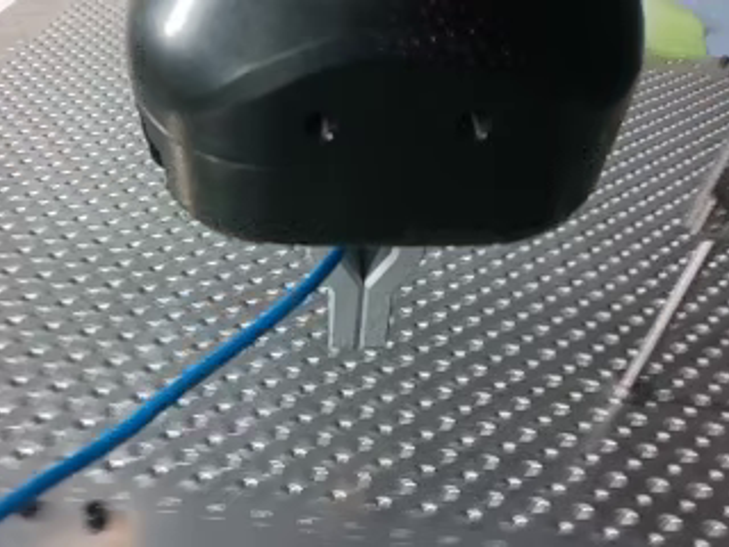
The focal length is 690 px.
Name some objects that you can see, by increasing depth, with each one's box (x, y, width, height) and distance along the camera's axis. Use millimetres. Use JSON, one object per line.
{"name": "small black screw", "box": [84, 499, 25, 34], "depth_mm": 284}
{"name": "thin metal rod", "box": [615, 239, 100, 158], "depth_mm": 313}
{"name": "green object", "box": [642, 0, 64, 59], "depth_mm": 818}

